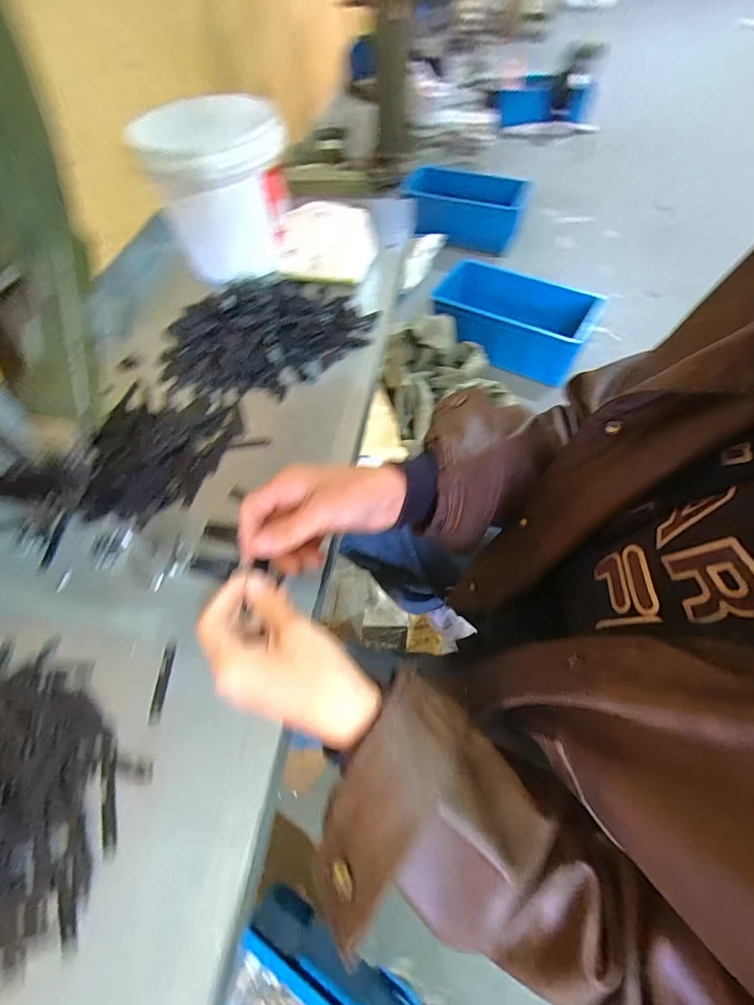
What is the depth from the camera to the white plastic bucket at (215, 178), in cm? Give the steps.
Edge pixels: (214, 94), (214, 285)
Actual span parallel to the image plane ~ 26.4 cm
Span in pixels = 285 - 94 = 191 px
Focal length ~ 400 px
Depth = focal length * actual span / span in pixels = 400 * 26.4 / 191 = 55.3 cm
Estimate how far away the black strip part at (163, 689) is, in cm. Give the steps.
Edge pixels: (172, 643), (152, 725)
Actual span parallel to the image plane ~ 6.5 cm
Span in pixels = sqrt((172 - 152)**2 + (725 - 643)**2) = 84 px
Depth = focal length * actual span / span in pixels = 400 * 6.5 / 84 = 31.0 cm
